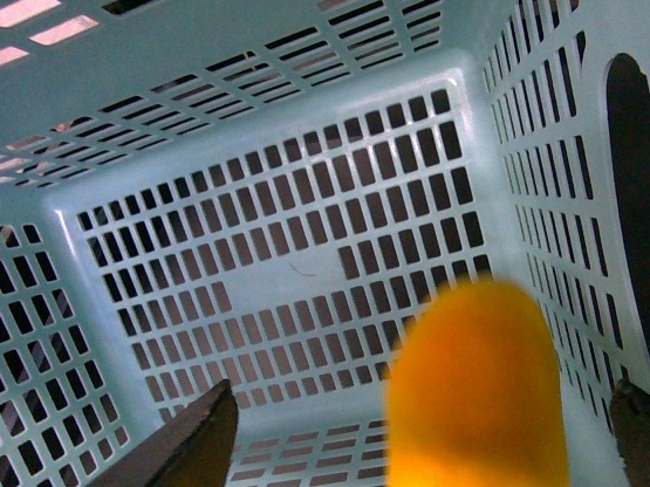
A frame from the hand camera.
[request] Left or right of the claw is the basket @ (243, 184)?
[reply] left
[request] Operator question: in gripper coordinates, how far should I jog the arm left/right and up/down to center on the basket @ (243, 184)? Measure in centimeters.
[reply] left 9.4 cm and down 2.4 cm
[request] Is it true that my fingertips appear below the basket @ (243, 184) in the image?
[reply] yes
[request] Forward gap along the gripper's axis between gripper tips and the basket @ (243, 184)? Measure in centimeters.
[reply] about 21.7 cm
